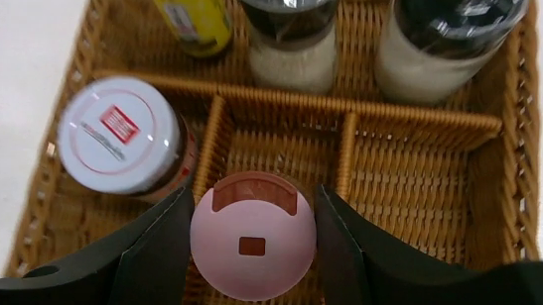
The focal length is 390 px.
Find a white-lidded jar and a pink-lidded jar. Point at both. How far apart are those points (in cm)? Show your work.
White-lidded jar: at (118, 134), depth ≈ 19.9 cm
Pink-lidded jar: at (252, 252), depth ≈ 14.0 cm
Difference across the image ≈ 8.3 cm
Depth difference = 19.9 - 14.0 = 5.9 cm
Straight-line distance = √(difference across the image² + depth difference²) = √(8.3² + 5.9²) = 10.2 cm
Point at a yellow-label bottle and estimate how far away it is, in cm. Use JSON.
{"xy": [186, 0], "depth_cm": 23.0}
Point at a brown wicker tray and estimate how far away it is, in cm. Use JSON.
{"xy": [526, 113], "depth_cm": 22.2}
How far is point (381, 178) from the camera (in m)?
0.274
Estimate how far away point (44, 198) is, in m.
0.241
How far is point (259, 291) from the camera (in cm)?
13.9
